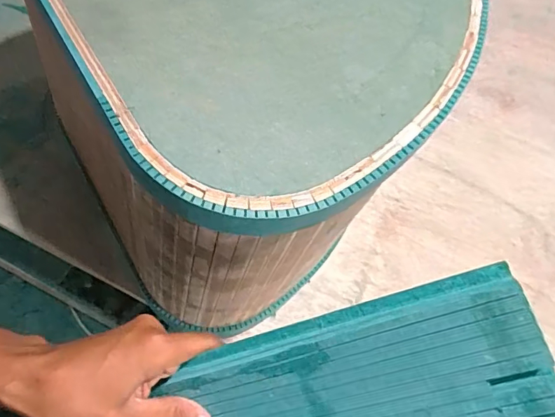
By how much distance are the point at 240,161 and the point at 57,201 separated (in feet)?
1.547

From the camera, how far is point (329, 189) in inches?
13.66

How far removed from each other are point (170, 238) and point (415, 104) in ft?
0.791

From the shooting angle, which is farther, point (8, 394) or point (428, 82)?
point (428, 82)

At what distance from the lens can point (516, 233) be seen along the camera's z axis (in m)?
0.823

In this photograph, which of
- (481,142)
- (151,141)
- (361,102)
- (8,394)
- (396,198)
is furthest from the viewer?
(481,142)

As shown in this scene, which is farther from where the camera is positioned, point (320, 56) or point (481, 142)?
point (481, 142)

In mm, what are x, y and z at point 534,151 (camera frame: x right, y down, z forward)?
(456, -113, 920)

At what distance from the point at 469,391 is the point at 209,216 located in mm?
187

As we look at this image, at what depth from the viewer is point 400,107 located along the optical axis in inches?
15.69

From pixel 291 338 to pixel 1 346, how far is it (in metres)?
0.197

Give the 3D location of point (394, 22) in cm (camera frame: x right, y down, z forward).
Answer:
(11.1, -18.3, 45.1)

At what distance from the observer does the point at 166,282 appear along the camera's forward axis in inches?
20.43

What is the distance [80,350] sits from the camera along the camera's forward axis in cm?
29.6

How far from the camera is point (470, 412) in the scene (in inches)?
12.19

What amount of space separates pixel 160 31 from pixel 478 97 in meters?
0.746

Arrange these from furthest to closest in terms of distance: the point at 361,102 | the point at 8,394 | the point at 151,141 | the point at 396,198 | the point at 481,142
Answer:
1. the point at 481,142
2. the point at 396,198
3. the point at 361,102
4. the point at 151,141
5. the point at 8,394

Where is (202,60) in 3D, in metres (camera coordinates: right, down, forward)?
(-0.066, -0.132, 0.382)

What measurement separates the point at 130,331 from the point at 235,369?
0.244ft

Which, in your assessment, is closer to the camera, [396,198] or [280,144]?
[280,144]

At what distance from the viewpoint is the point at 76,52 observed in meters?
0.360

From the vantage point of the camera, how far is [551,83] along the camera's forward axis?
100.3cm

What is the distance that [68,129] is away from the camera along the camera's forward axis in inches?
27.28
